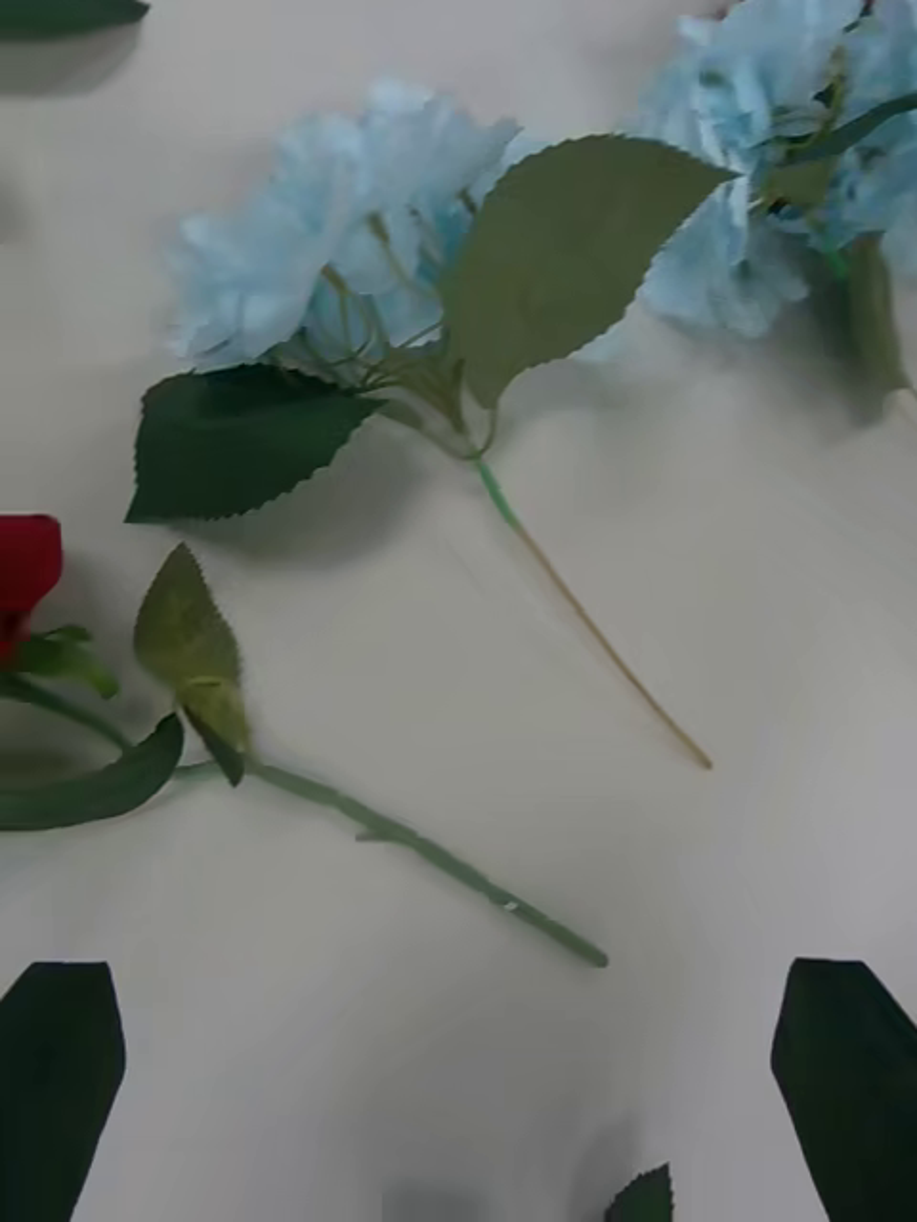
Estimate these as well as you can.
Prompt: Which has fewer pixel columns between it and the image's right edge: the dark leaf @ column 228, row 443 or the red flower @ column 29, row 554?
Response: The dark leaf.

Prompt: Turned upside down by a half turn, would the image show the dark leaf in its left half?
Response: No.

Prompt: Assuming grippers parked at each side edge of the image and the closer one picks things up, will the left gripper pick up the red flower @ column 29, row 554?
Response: Yes.

